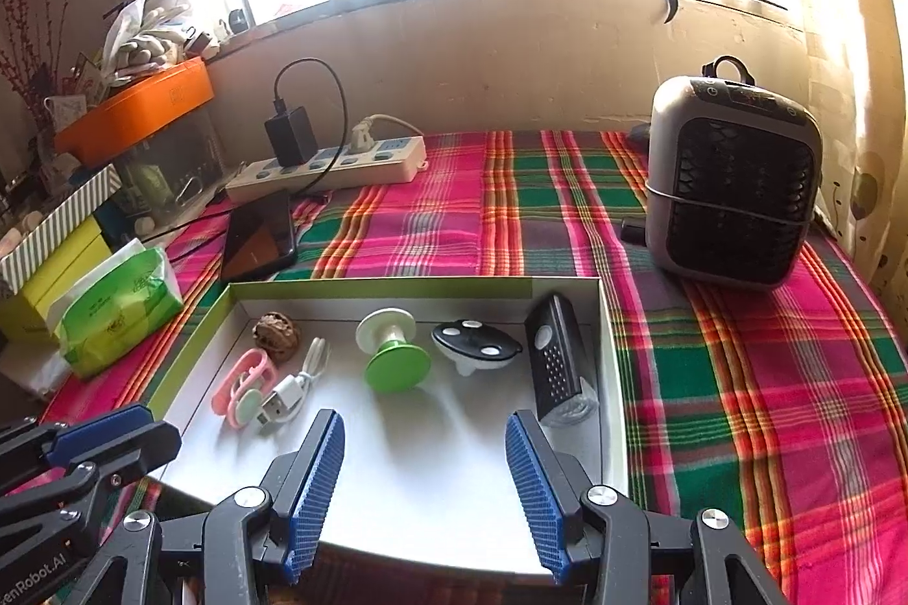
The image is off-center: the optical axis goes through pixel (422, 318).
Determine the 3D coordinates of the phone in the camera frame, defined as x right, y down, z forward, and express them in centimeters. [-15.3, -7.3, 34.9]
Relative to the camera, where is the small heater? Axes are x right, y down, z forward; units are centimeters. [17.7, -8.1, 16.3]
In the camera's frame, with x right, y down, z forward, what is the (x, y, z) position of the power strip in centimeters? [-9.1, -15.6, 40.6]
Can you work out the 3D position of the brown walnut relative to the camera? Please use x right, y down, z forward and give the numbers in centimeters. [-8.7, 0.7, 22.8]
